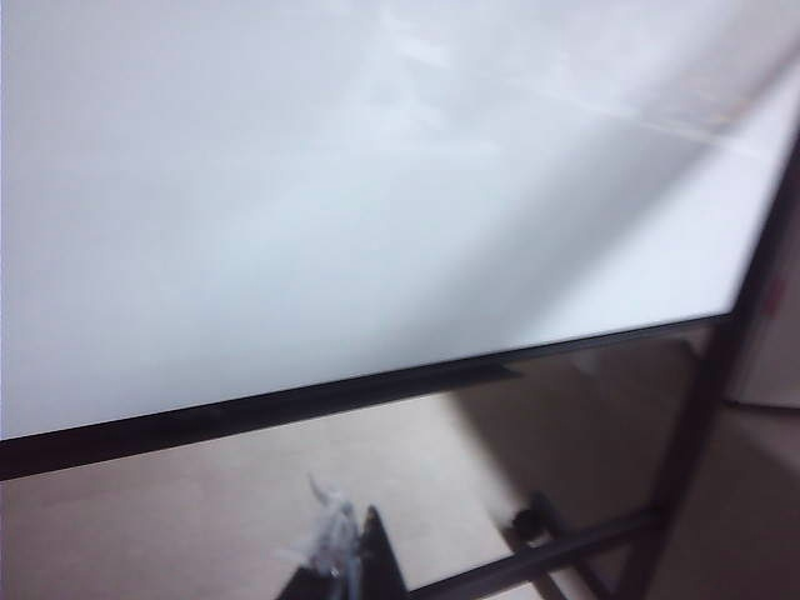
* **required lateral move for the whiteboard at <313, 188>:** left
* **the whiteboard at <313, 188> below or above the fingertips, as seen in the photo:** above
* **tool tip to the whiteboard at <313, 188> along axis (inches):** 12.9
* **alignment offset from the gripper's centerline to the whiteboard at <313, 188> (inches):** 2.5 to the left and 1.8 down
